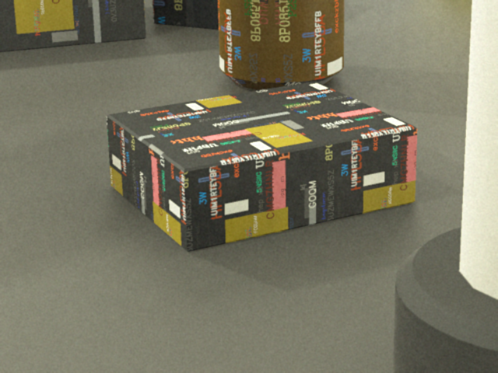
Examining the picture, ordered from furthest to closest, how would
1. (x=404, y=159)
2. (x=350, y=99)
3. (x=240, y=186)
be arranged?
1. (x=350, y=99)
2. (x=404, y=159)
3. (x=240, y=186)

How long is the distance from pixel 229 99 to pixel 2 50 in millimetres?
245

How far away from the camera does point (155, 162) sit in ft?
1.306

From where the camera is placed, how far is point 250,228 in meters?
0.395

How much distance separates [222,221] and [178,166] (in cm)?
2.4

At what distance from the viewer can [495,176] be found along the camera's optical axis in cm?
26.3

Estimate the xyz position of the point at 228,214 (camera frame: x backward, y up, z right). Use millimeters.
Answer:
(-389, -10, -7)

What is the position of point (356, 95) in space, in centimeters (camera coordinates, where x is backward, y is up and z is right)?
(-55.7, 4.4, 5.2)

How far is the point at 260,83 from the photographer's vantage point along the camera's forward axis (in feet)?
1.849

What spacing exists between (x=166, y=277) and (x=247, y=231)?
3.9 centimetres

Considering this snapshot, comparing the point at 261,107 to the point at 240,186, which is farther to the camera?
the point at 261,107

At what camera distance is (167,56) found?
638 mm

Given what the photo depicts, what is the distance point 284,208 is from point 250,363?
93 millimetres

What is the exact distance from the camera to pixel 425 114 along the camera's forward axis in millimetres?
527

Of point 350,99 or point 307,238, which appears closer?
point 307,238

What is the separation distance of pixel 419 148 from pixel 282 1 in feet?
0.364

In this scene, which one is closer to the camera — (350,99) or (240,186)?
(240,186)

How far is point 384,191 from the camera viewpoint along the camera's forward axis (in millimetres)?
416

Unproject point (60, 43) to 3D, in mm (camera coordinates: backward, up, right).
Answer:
(-663, 82, -108)

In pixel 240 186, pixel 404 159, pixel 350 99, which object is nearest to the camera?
pixel 240 186

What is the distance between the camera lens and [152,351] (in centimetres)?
32.3

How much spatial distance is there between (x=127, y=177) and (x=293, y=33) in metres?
0.157

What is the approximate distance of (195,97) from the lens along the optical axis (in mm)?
561
